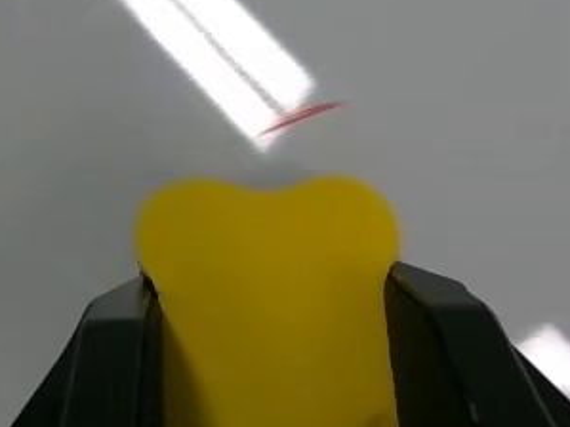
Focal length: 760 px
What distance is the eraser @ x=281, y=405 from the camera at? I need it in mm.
Its depth is about 88 mm.
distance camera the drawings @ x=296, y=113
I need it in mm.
About 132 mm from the camera.
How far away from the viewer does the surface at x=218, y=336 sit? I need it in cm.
9.0 cm from the camera.
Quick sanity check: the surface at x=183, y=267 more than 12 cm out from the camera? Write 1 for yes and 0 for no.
0
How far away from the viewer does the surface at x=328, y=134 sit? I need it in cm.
That's 13.1 cm.
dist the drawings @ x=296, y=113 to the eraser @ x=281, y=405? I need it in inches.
It comes to 2.3 in.
